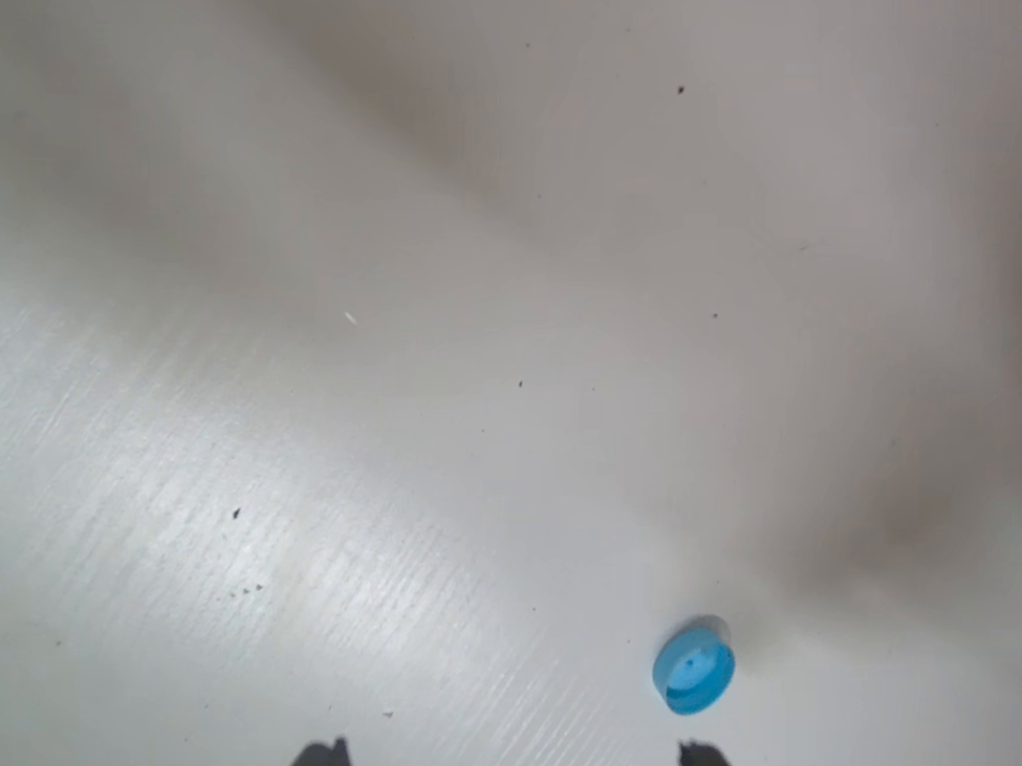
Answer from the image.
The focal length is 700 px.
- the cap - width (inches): 1.1
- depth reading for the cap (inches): 8.9
